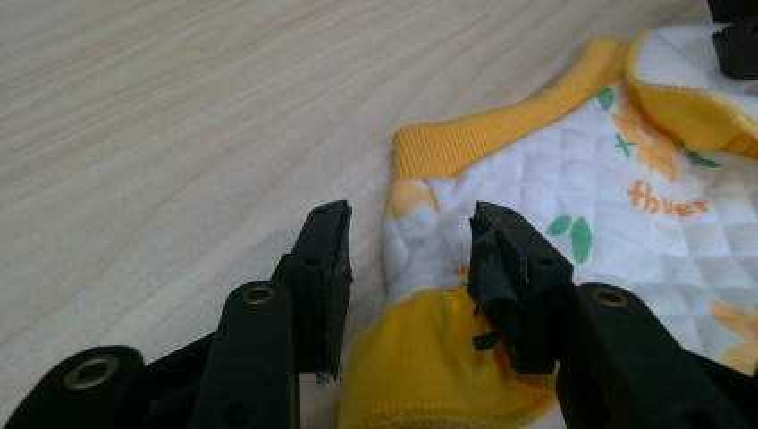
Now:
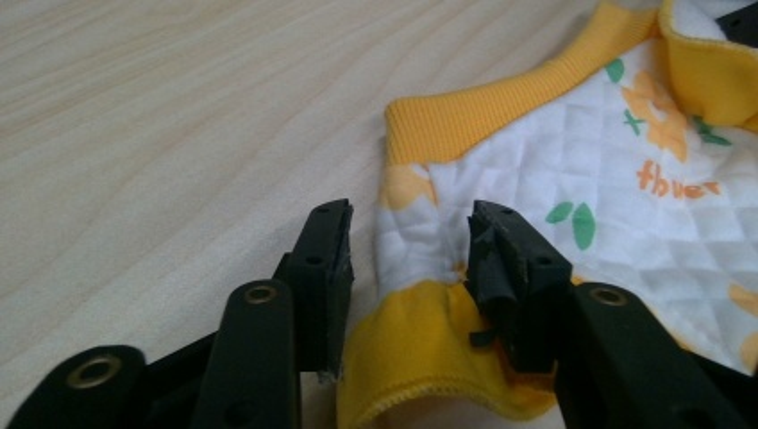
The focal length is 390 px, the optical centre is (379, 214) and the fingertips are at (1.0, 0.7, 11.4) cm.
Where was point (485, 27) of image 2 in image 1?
[493, 62]
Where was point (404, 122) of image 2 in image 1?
[409, 145]
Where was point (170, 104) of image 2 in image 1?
[199, 134]
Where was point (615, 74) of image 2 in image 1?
[606, 101]
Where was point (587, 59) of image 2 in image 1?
[579, 89]
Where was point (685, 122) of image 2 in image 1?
[673, 145]
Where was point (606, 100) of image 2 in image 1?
[598, 125]
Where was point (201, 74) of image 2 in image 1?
[227, 105]
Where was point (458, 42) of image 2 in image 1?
[468, 76]
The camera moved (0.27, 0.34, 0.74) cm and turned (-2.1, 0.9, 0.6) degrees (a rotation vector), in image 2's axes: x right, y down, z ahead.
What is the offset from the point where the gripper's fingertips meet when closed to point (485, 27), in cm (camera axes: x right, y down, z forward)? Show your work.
In image 1: (493, 62)
Lens distortion: small
With the camera's turn undone = (493, 62) rotated by (2.1, -0.9, -0.6) degrees = (486, 45)
Disparity in y = 45 − 27 = 18 px
Pixels from centre = 45 − 214 = -169 px
Depth = (focal length × move down − pixels from centre × move ahead) ÷ disparity = (390 × 0.34 − (-169) × 0.74) ÷ 18 = (132.6 − (-125.06)) ÷ 18 = 257.66 ÷ 18 = 14.3 cm
Right of the camera = (x − centre x) × depth ÷ focal length = (485 − 379) × 14.3 ÷ 390 = 3.9 cm
Down from the camera = (y − centre y) × depth ÷ focal length = (27 − 214) × 14.3 ÷ 390 = -6.9 cm
Offset = (right, down, depth) − fingertips = (3.9, -6.9, 14.3) − (1.0, 0.7, 11.4) = (2.9, -7.6, 2.9) cm
Is that point where the fingertips would close? no
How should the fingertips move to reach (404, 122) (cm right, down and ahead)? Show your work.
In image 1: (409, 145)
Lens distortion: small
With the camera's turn undone = (409, 145) rotated by (2.1, -0.9, -0.6) degrees = (402, 130)
Disparity in y = 130 − 122 = 8 px, too small to triangulate
Depth ≈ 11.3 cm
Right of the camera = (x − centre x) × depth ÷ focal length = (404 − 379) × 11.3 ÷ 390 = 0.7 cm
Down from the camera = (y − centre y) × depth ÷ focal length = (122 − 214) × 11.3 ÷ 390 = -2.7 cm
Offset = (right, down, depth) − fingertips = (0.7, -2.7, 11.3) − (1.0, 0.7, 11.4) = (-0.3, -3.4, -0.1) cm
Is that point where the fingertips would close? no
